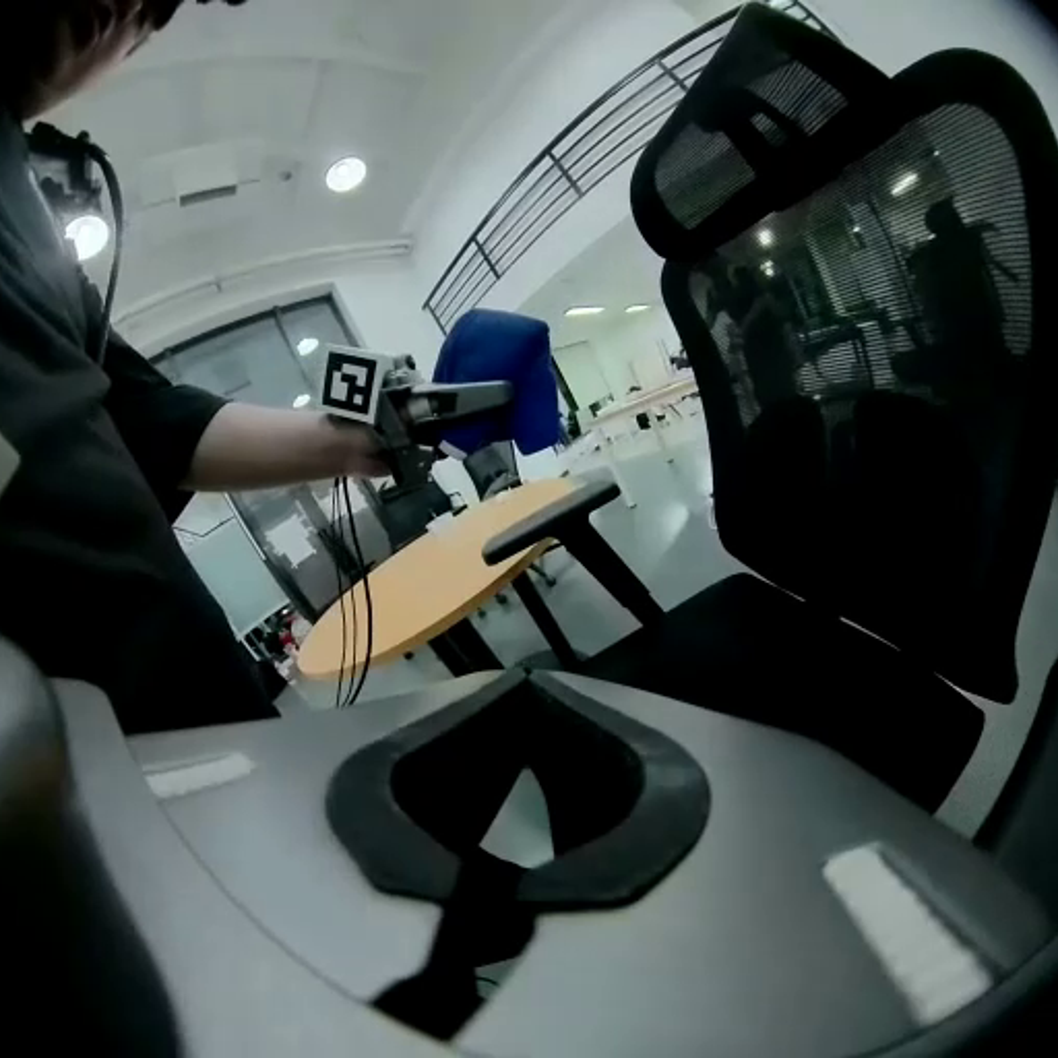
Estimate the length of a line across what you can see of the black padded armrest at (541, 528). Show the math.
Physical size ~ 22.7 cm
Edges: (486, 562), (616, 485)
Size in pixels = sqrt((616 - 486)**2 + (562 - 485)**2) = 151 px
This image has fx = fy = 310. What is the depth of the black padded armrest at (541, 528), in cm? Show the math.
Distance from the camera = focal length * physical size / size in pixels = 310 * 22.7 / 151 = 46.6 cm
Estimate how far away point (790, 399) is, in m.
0.288
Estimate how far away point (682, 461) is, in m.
2.788
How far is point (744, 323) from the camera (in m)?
0.314
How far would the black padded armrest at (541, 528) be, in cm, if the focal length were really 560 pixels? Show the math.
Distance from the camera = focal length * physical size / size in pixels = 560 * 22.7 / 151 = 84.2 cm
